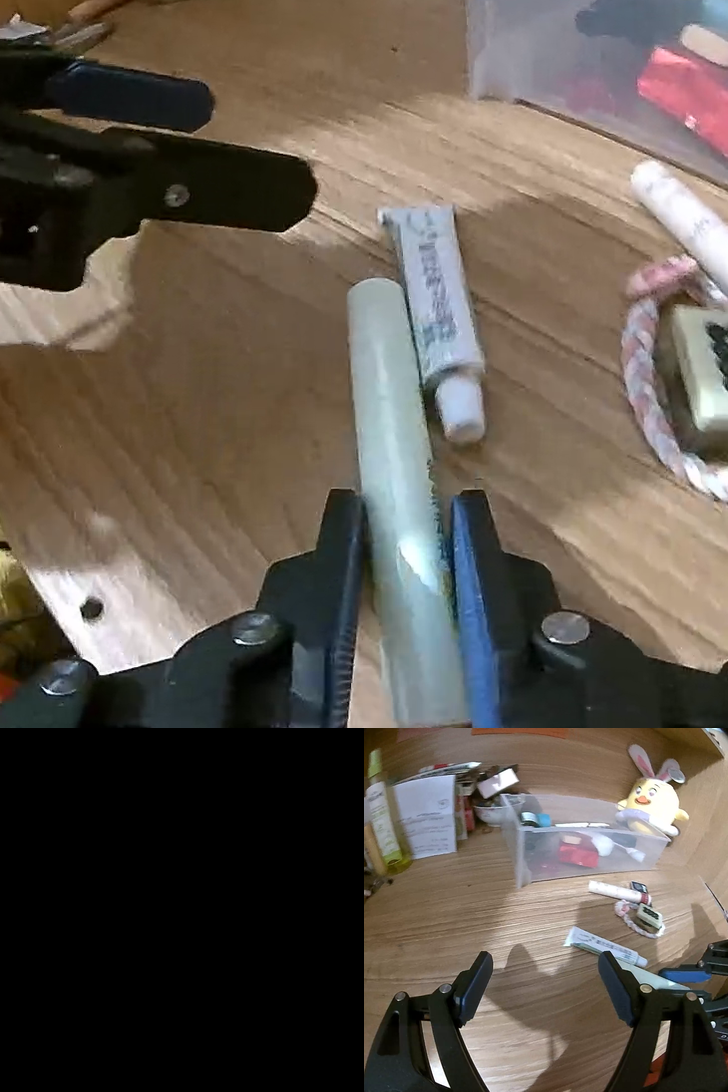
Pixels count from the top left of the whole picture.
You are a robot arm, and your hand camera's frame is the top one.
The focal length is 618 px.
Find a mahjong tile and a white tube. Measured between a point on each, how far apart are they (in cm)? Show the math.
Mahjong tile: at (721, 366), depth ≈ 12.9 cm
White tube: at (440, 306), depth ≈ 14.9 cm
Difference across the image ≈ 6.6 cm
Depth difference = 14.9 - 12.9 = 2.0 cm
Straight-line distance = √(difference across the image² + depth difference²) = √(6.6² + 2.0²) = 6.9 cm
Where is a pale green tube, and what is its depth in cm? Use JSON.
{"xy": [400, 455], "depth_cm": 12.4}
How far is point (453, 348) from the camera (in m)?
0.14
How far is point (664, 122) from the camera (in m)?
0.20
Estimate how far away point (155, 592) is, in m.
0.12
